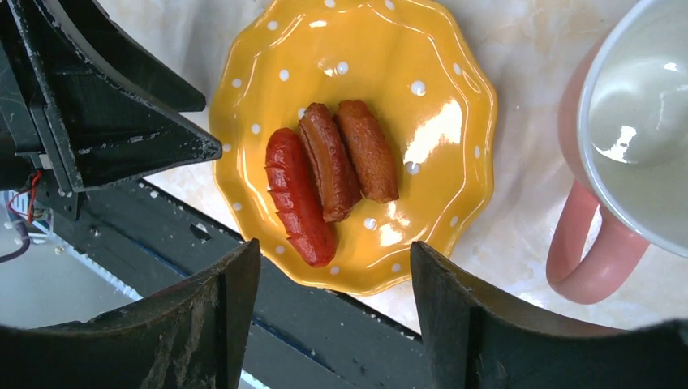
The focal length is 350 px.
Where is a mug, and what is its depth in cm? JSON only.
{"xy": [624, 99], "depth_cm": 17.4}
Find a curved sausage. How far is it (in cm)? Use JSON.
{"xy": [311, 238], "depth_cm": 22.8}
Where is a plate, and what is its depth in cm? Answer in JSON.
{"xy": [328, 52], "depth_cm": 22.3}
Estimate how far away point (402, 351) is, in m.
0.249
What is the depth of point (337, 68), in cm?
22.3
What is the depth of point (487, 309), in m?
0.076
